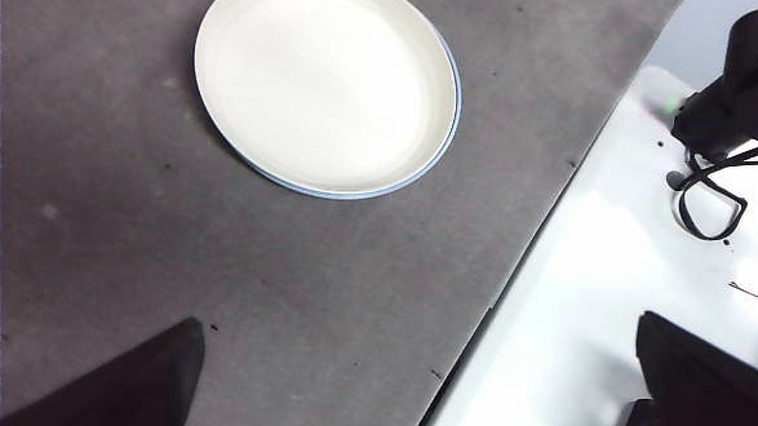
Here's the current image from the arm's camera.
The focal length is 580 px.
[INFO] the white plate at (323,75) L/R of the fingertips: Left
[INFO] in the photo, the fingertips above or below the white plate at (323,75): Below
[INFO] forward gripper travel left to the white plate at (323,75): 38.1 centimetres
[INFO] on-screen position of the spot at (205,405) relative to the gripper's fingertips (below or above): Below
